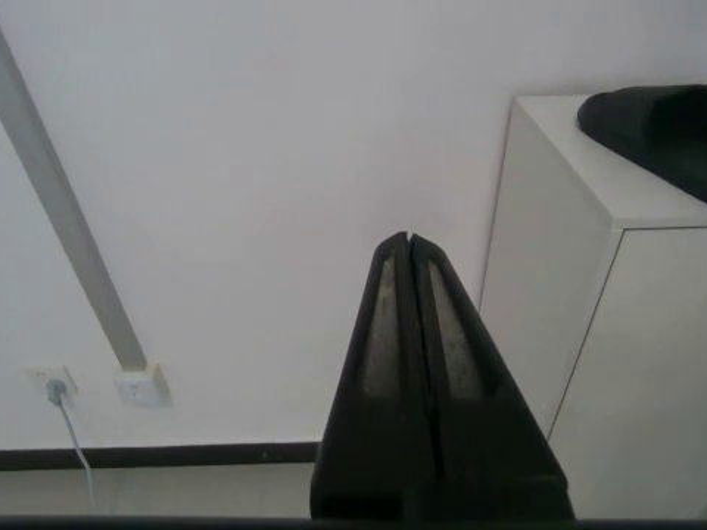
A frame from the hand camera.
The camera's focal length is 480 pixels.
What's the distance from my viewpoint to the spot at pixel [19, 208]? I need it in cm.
52.6
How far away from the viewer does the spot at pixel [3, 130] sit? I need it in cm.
47.7
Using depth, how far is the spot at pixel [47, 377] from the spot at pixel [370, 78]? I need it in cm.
60.3
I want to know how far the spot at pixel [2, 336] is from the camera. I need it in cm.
63.2
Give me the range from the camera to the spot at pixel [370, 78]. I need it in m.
0.463
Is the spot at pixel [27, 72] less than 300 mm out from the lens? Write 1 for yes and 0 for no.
0
